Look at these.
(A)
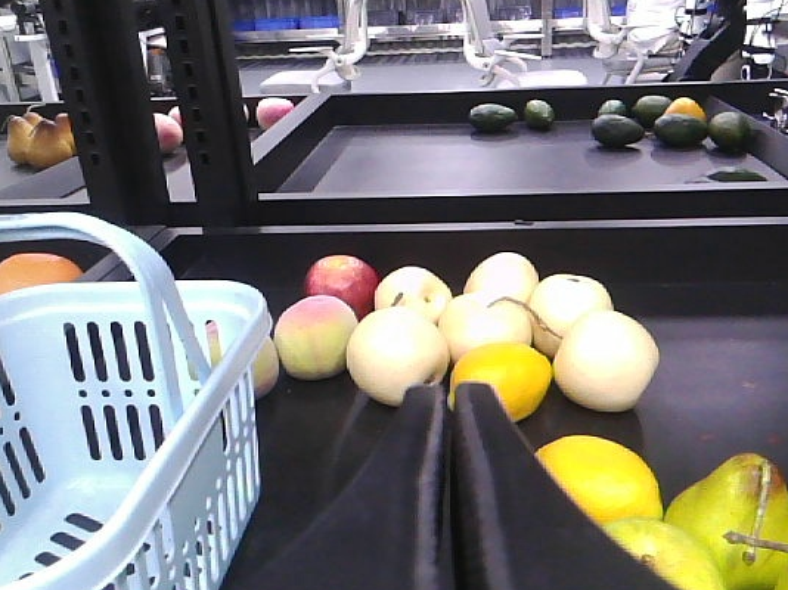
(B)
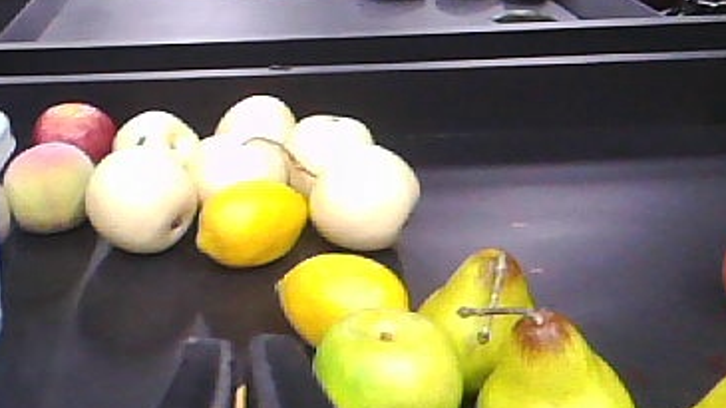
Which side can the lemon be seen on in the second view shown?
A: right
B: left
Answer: B
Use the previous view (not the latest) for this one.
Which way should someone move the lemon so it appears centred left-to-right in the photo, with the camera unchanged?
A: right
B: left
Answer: B
